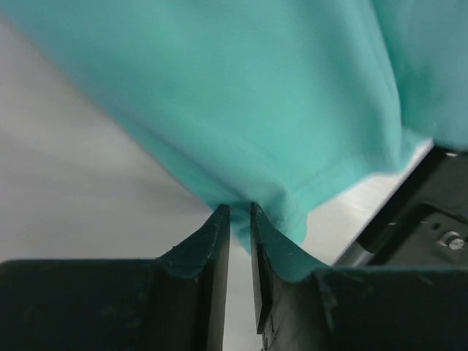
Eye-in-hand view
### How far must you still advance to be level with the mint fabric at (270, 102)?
Along the gripper's pointing direction, the mint fabric at (270, 102) lies ahead of the fingertips by 1.3 inches.

